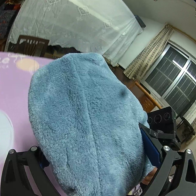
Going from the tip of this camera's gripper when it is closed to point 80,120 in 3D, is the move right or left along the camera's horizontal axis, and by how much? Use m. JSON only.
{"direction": "left", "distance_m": 0.018}

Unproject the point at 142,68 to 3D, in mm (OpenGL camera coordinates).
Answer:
(753, 504, -1394)

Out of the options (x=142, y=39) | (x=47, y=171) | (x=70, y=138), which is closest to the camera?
(x=70, y=138)

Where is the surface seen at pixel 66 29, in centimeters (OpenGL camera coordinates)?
(-39.1, 84.8, -86.1)

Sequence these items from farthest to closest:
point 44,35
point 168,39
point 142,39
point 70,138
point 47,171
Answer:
point 142,39
point 168,39
point 44,35
point 47,171
point 70,138

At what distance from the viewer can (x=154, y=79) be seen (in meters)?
1.513

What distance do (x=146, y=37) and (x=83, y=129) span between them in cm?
203.4

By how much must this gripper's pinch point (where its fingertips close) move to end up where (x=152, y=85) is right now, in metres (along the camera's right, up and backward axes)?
(1.040, 0.299, -1.415)

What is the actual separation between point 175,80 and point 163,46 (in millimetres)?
639

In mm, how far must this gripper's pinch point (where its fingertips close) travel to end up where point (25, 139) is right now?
213

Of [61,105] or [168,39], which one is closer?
[61,105]

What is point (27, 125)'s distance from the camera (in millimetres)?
204

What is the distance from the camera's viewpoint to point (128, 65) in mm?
1643

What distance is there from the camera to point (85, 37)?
108.2 cm

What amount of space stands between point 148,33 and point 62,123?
2116 mm

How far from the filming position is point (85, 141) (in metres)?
0.072

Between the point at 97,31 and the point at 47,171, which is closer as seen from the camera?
the point at 47,171

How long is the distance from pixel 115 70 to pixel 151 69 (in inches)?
28.85

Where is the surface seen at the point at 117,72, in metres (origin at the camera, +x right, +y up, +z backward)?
(0.384, 0.521, -1.798)

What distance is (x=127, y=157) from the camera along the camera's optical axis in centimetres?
7.8

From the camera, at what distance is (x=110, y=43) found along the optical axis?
1331 mm

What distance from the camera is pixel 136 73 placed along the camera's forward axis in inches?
58.47

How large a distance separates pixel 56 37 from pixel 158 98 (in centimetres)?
183.2

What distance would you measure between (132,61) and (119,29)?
0.663m

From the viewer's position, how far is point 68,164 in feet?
0.195

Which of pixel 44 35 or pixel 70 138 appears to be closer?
pixel 70 138

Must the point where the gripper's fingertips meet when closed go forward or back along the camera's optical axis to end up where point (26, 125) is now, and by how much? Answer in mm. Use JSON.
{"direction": "forward", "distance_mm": 76}
